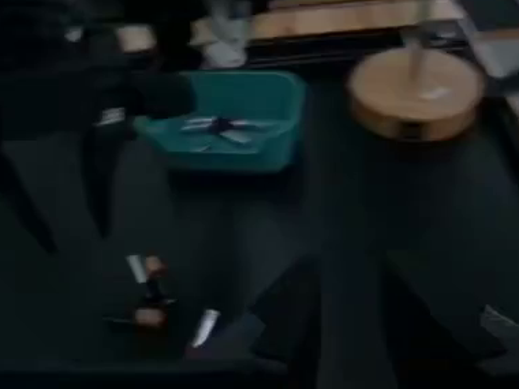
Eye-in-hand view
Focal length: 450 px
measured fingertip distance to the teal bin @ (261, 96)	39.4 cm
